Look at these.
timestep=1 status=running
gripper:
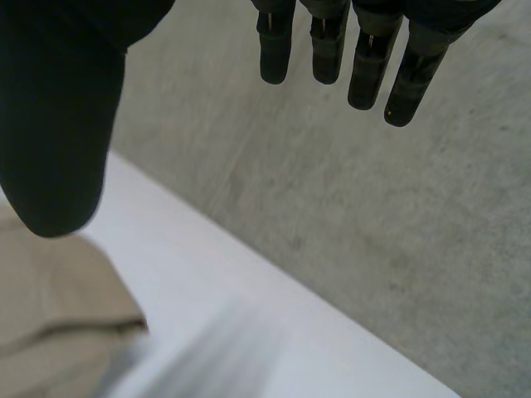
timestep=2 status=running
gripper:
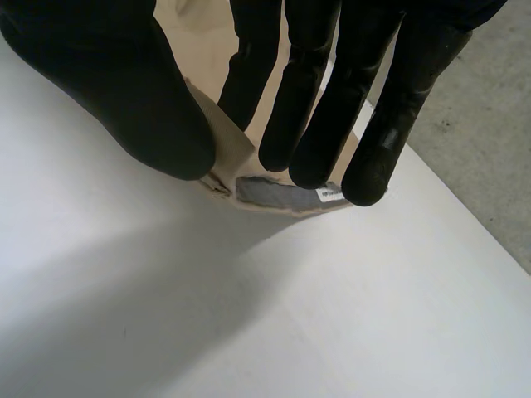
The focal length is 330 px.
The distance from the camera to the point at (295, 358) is 21.0 centimetres.
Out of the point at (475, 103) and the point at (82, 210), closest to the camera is the point at (82, 210).
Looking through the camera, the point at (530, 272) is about 58.7 centimetres away.
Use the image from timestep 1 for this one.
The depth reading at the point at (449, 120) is 56.4 centimetres.
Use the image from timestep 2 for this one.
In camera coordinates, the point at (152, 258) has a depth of 19.7 centimetres.
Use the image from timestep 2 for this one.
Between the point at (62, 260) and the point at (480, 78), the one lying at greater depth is the point at (480, 78).
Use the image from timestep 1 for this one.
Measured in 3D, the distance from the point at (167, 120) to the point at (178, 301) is 44.5 centimetres.
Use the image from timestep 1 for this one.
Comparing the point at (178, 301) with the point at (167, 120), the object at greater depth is the point at (167, 120).
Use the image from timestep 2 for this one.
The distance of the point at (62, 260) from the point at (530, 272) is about 73.0 centimetres.
